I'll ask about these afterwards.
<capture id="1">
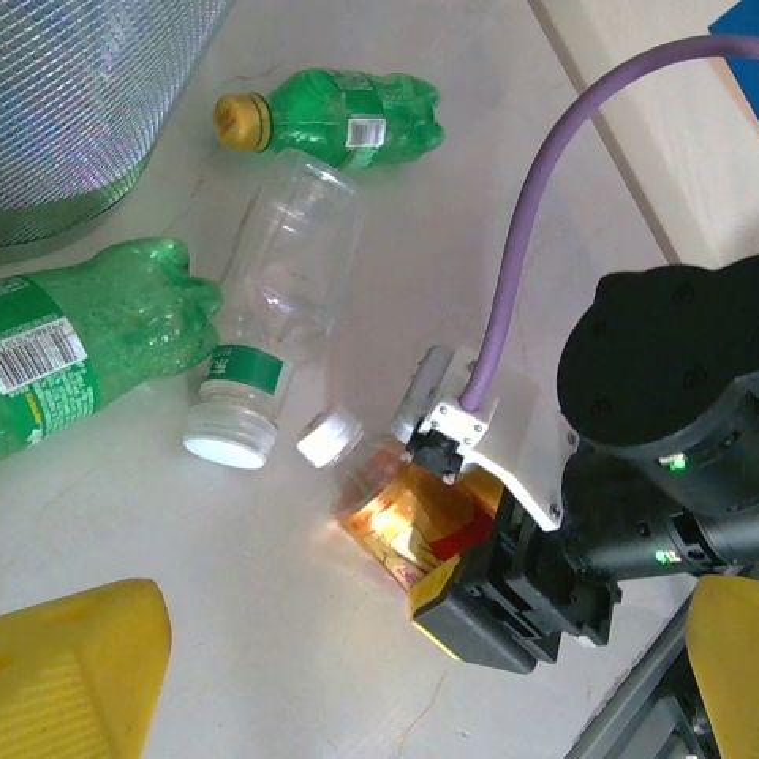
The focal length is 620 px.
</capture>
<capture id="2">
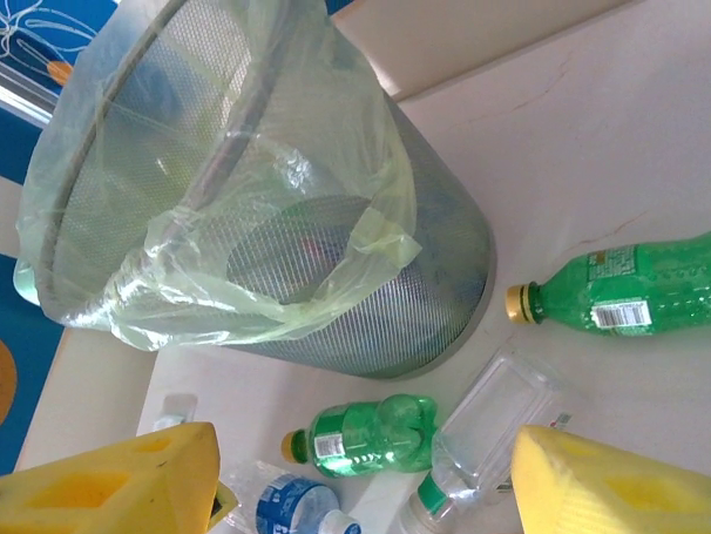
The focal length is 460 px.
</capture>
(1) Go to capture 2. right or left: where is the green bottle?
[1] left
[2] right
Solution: [2] right
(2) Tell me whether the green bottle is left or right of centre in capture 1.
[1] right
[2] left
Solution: [2] left
